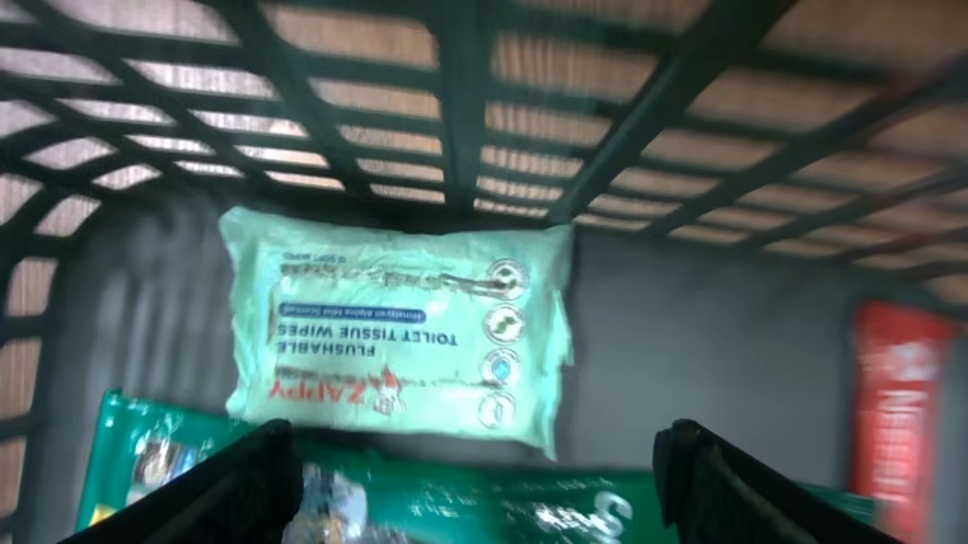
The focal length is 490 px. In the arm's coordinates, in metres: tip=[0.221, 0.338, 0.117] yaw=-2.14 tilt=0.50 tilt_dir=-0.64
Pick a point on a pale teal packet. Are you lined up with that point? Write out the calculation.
Pale teal packet: pixel (401, 327)
Where the gripper would land: (474, 378)
Gap right in the picture: about -0.026 m
Gap up in the picture: about 0.018 m
Picture right, in the arm's axes = (cos(yaw), sin(yaw)) = (cos(-2.14), sin(-2.14)) = (-0.539, -0.842)
Picture up, in the arm's axes = (-sin(yaw), cos(yaw)) = (0.842, -0.539)
Move = gap right * picture right + gap up * picture up = -0.026 * (-0.539, -0.842) + 0.018 * (0.842, -0.539) = (0.029, 0.012) m
New position = tip + move = (0.221, 0.338) + (0.029, 0.012) = (0.250, 0.350) m
Distance to move = sqrt(0.029^2 + 0.012^2) = 0.031 m
Lined up (within 0.02 m)? 0.031 >= 0.02, so no
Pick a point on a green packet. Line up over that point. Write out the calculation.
Green packet: pixel (439, 503)
Where the gripper would land: (474, 378)
Gap right in the picture: about -0.011 m
Gap up in the picture: about -0.045 m
Picture right, in the arm's axes = (cos(yaw), sin(yaw)) = (cos(-2.14), sin(-2.14)) = (-0.539, -0.842)
Picture up, in the arm's axes = (-sin(yaw), cos(yaw)) = (0.842, -0.539)
Move = gap right * picture right + gap up * picture up = -0.011 * (-0.539, -0.842) + (-0.045) * (0.842, -0.539) = (-0.032, 0.034) m
New position = tip + move = (0.221, 0.338) + (-0.032, 0.034) = (0.189, 0.372) m
Distance to move = sqrt((-0.032)^2 + 0.034^2) = 0.047 m
Lined up before the move (within 0.02 m)? 0.047 >= 0.02, so no
